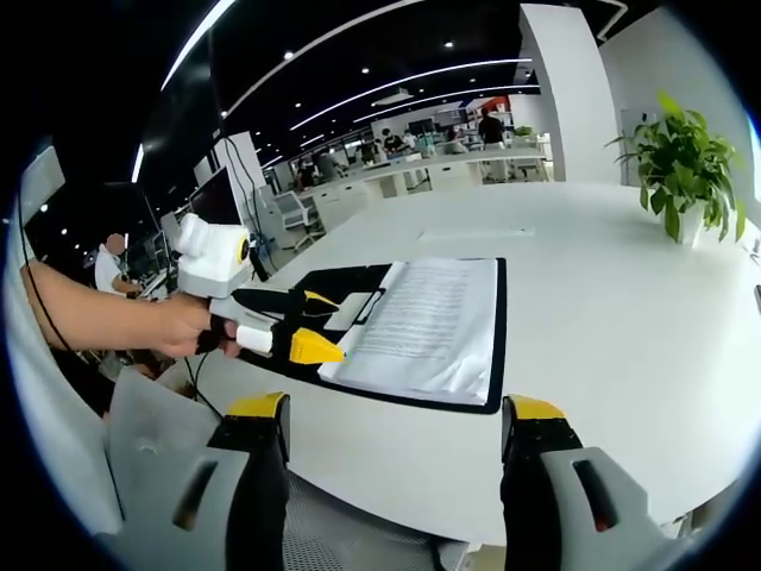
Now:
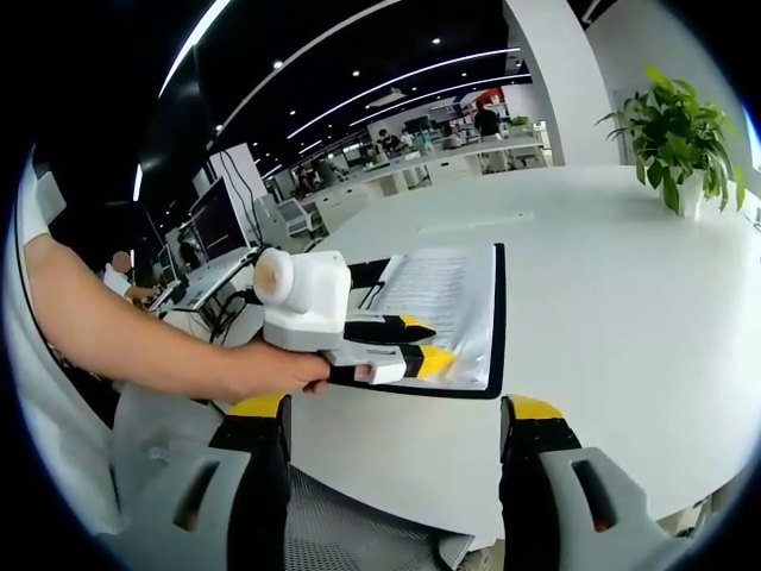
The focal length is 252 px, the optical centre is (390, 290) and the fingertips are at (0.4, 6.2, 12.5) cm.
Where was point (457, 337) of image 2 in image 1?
[457, 348]
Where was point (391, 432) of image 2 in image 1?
[390, 441]
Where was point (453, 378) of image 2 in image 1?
[453, 392]
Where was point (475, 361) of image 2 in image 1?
[475, 377]
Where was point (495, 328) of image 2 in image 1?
[495, 344]
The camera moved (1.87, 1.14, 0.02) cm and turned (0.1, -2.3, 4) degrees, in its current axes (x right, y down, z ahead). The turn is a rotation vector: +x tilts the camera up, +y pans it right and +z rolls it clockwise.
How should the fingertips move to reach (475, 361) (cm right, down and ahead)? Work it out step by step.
Match in image 1: (475, 377)
Lens distortion: too large to triangulate
Estimated depth ≈ 23.7 cm
Right of the camera ≈ 8.5 cm
Down from the camera ≈ 7.1 cm
Offset = (right, down, depth) - fingertips = (8.5, 7.1, 23.7) - (0.4, 6.2, 12.5) = (8.1, 0.9, 11.2) cm
Between the fingers? no
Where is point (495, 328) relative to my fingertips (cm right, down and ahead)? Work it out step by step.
Match in image 1: (495, 344)
Lens distortion: too large to triangulate
Estimated depth ≈ 27.4 cm
Right of the camera ≈ 12.2 cm
Down from the camera ≈ 4.5 cm
Offset = (right, down, depth) - fingertips = (12.2, 4.5, 27.4) - (0.4, 6.2, 12.5) = (11.8, -1.7, 14.9) cm
Between the fingers? no
